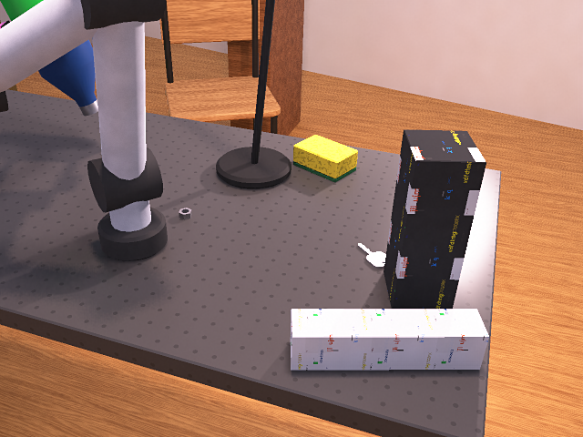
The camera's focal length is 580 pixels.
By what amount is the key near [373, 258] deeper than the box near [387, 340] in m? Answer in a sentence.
The additional distance from the camera to the key near [373, 258], beyond the box near [387, 340], is 0.175 meters.

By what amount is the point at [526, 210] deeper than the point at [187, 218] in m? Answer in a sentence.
The additional distance from the camera to the point at [526, 210], beyond the point at [187, 218], is 1.773 meters.

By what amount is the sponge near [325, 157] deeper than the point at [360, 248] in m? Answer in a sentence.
The additional distance from the camera to the sponge near [325, 157], beyond the point at [360, 248], is 0.138 meters.

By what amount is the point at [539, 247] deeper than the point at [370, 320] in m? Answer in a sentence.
The additional distance from the camera to the point at [539, 247], beyond the point at [370, 320], is 1.768 meters.

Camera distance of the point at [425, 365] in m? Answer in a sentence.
The point at [425, 365] appears at a camera distance of 0.573 meters.

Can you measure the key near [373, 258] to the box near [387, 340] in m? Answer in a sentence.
A string stretched from the key near [373, 258] to the box near [387, 340] would measure 0.188 meters.

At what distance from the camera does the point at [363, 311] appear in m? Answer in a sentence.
The point at [363, 311] has a depth from the camera of 0.579 meters.

